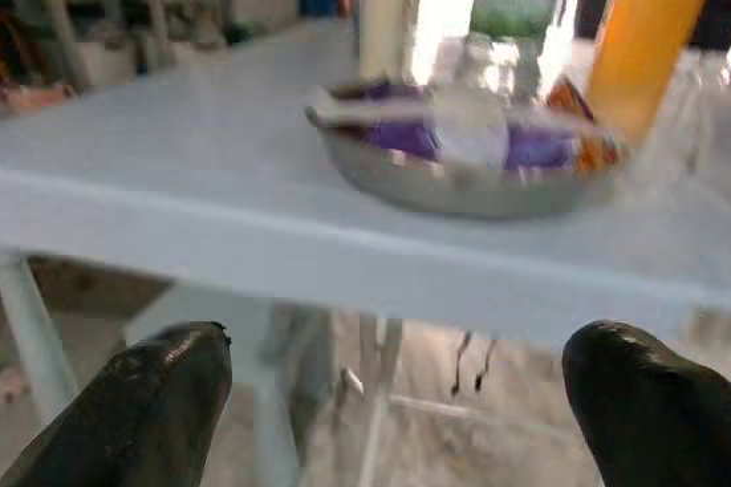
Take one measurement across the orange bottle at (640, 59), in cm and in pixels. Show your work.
Real span ≈ 5.5 cm
Endpoints: (599, 42), (672, 73)
Span in the image = sqrt((672 - 599)^2 + (73 - 42)^2) = 79 px
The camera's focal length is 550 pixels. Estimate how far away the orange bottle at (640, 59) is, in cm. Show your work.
Depth = focal length * real span / span in the image = 550 * 5.5 / 79 = 38.3 cm
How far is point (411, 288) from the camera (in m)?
0.246
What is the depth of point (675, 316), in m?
0.232
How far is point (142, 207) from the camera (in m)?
0.259
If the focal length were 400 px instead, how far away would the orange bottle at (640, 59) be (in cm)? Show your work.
Depth = focal length * real span / span in the image = 400 * 5.5 / 79 = 27.8 cm
